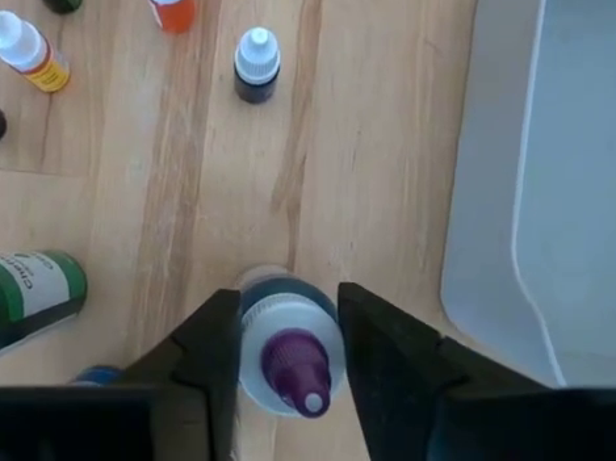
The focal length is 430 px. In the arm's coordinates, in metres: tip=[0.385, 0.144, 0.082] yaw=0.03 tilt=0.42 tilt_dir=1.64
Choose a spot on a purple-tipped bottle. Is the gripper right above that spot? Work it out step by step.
Purple-tipped bottle: pixel (289, 363)
Going straight down, the gripper lands at: (290, 299)
Error right in the picture ≈ -0.001 m
Error up in the picture ≈ -0.011 m
Picture right, in the arm's axes = (cos(yaw), sin(yaw)) = (cos(0.03), sin(0.03)) = (1.000, 0.030)
Picture up, in the arm's axes = (-sin(yaw), cos(yaw)) = (-0.030, 1.000)
Move = error right × picture right + error up × picture up = -0.001 × (1.000, 0.030) + (-0.011) × (-0.030, 1.000) = (-0.001, -0.011) m
Goal = tip + move = (0.385, 0.144) + (-0.001, -0.011) = (0.384, 0.133) m
Distance to move = √((-0.001)² + (-0.011)²) = 0.011 m
Lined up (within 0.02 m)? 0.011 < 0.02, so yes
